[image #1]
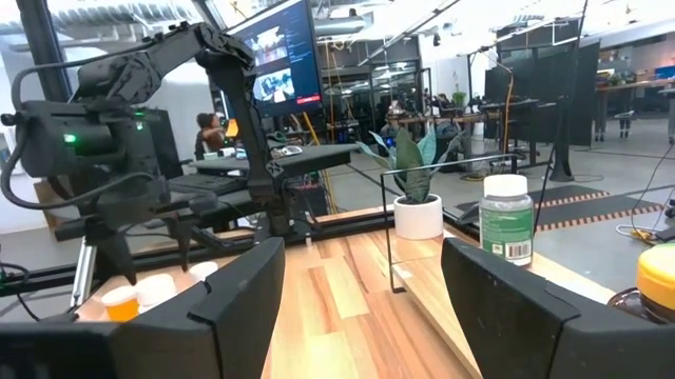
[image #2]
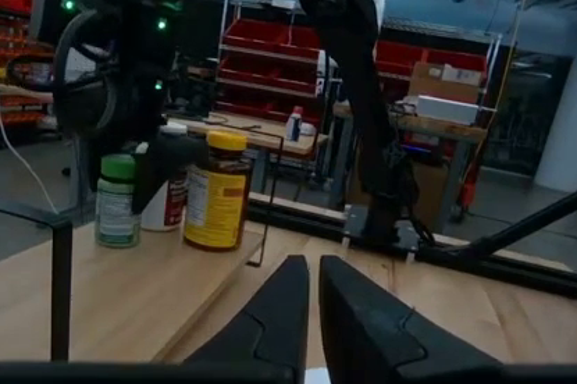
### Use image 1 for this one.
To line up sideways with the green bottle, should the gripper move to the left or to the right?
Right

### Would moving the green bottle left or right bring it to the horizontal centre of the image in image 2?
Right

